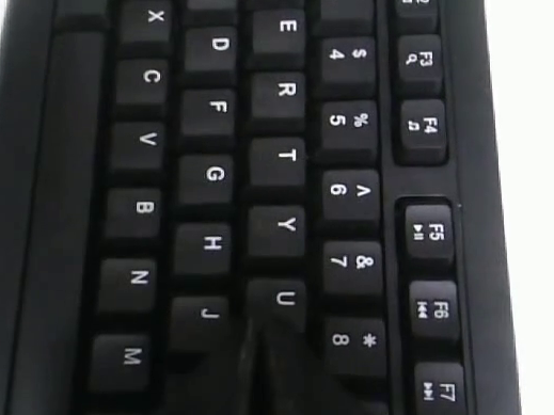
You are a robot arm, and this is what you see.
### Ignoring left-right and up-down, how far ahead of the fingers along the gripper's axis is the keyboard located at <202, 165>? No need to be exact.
About 4 cm.

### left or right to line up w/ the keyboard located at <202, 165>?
The keyboard located at <202, 165>? left.

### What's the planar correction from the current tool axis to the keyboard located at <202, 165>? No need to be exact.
The gripper should go 1 cm to the left and 4 cm up.

